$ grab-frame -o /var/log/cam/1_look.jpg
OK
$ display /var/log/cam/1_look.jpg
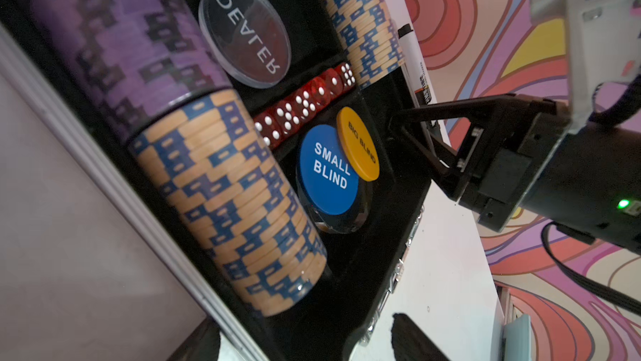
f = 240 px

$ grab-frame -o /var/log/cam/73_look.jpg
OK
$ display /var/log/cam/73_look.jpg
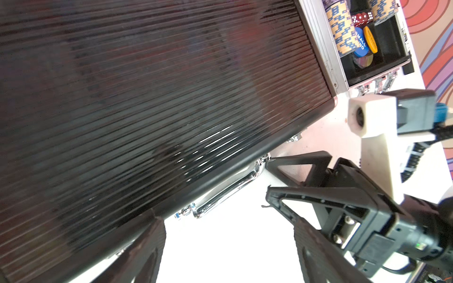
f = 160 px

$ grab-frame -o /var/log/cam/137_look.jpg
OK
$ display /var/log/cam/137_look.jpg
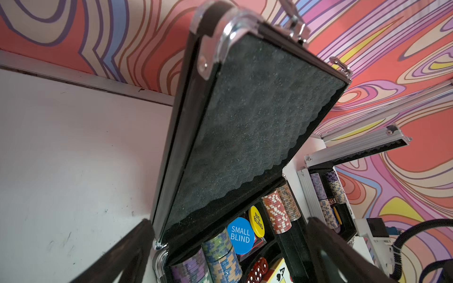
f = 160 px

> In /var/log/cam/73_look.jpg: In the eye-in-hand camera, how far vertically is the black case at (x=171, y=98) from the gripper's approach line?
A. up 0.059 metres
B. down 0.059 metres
A. up 0.059 metres
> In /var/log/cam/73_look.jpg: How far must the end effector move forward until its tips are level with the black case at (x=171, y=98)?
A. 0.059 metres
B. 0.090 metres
A. 0.059 metres
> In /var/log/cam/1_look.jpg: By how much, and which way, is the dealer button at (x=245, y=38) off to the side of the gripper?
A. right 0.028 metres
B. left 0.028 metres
B. left 0.028 metres
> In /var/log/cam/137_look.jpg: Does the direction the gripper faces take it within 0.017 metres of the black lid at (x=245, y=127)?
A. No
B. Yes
A. No
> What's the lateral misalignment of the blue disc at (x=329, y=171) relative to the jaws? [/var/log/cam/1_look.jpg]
right 0.015 metres
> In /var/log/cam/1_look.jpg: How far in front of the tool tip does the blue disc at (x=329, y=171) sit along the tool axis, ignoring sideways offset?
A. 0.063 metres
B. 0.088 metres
A. 0.063 metres
